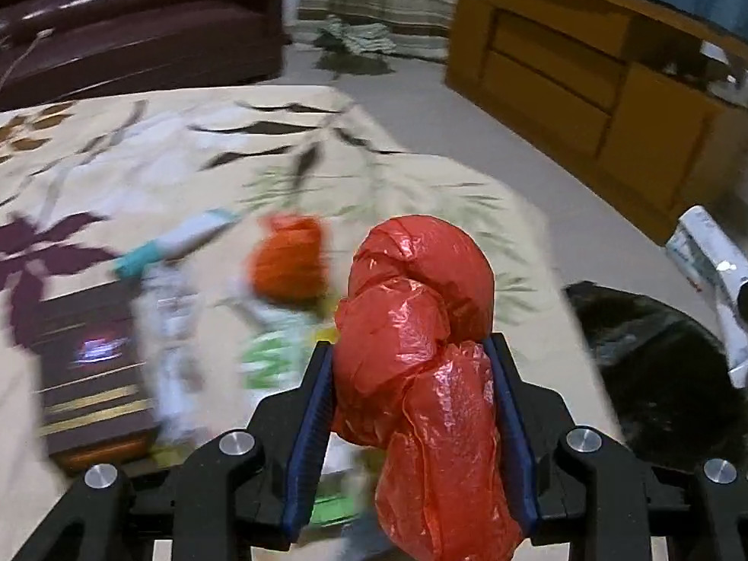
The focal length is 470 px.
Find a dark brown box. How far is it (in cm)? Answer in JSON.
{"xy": [93, 381], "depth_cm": 15.3}
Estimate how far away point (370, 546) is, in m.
0.136
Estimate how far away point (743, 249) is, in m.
1.423
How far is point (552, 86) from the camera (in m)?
1.598
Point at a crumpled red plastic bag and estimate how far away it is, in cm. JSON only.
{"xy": [428, 396], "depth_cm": 9.2}
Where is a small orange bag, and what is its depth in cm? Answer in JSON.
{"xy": [288, 252], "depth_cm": 21.4}
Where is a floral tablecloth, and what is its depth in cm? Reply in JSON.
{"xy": [21, 221], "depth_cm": 24.3}
